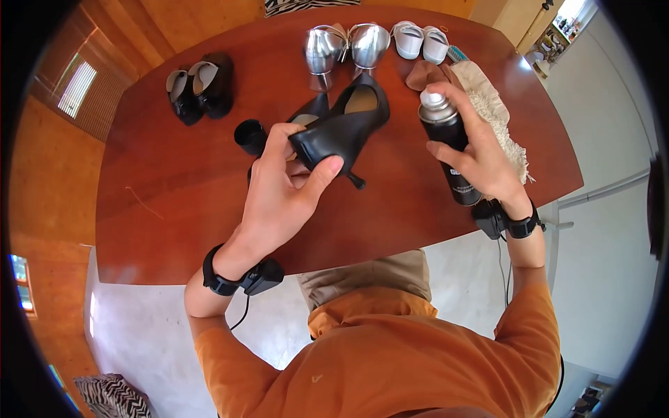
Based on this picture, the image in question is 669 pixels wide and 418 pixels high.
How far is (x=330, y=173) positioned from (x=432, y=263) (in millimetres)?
1041

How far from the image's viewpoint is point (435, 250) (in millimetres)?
1032

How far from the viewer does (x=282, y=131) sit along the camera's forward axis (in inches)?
6.83

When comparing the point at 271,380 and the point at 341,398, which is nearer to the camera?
the point at 341,398

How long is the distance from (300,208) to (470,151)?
0.587 feet

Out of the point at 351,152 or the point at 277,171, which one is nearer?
the point at 277,171

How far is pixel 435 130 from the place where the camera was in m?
0.204

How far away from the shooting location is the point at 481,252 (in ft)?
3.406

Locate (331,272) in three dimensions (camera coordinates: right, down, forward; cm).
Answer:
(-1.5, 16.7, 53.1)

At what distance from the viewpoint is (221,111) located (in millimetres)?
384

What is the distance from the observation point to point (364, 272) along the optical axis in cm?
53.0

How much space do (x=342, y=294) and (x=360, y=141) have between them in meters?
0.384

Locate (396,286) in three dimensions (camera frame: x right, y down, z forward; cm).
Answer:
(15.3, 20.3, 50.8)

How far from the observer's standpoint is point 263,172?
16.8cm

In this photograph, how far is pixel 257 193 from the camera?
0.170m

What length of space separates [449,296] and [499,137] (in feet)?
3.227

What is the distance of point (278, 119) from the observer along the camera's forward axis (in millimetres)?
394

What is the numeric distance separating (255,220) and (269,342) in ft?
3.746

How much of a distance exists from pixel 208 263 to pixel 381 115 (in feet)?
0.894

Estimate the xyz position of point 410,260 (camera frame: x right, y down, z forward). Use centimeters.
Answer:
(19.6, 14.2, 53.7)
